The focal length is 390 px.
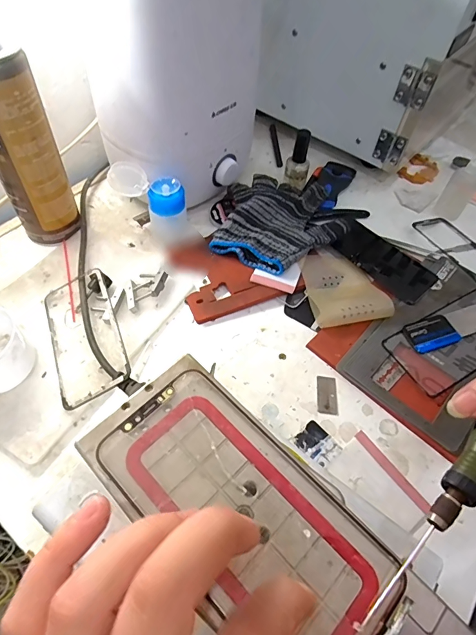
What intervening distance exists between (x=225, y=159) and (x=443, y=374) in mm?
343

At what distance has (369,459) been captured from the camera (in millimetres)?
346

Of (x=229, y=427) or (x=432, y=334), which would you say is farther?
(x=432, y=334)

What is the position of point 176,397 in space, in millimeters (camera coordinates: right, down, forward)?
(-33, 42, 210)

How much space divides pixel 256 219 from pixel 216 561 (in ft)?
1.313

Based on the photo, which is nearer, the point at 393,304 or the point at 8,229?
the point at 393,304

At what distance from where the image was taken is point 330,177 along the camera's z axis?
0.556m

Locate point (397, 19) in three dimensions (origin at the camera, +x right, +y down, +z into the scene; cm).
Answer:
(17.5, -32.7, 43.2)

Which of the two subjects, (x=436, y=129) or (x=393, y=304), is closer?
(x=393, y=304)

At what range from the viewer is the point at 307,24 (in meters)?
0.502

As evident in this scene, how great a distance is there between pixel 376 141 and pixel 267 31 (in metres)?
0.208

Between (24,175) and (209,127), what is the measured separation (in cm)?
19.7

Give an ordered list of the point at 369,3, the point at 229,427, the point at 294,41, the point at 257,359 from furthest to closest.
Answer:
the point at 294,41, the point at 369,3, the point at 257,359, the point at 229,427

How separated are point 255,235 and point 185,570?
0.389 m

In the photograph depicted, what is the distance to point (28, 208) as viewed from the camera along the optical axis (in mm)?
424

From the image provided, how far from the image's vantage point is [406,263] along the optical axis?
48.1 cm

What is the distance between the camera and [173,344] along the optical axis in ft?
1.322

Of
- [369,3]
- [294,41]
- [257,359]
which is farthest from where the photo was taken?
[294,41]

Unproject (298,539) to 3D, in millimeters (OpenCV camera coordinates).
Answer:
(27, 98, 174)

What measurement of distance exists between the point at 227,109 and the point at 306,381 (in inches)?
12.00

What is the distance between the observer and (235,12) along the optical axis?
1.263 feet

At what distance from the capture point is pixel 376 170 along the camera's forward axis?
0.575 metres

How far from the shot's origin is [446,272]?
1.523 feet
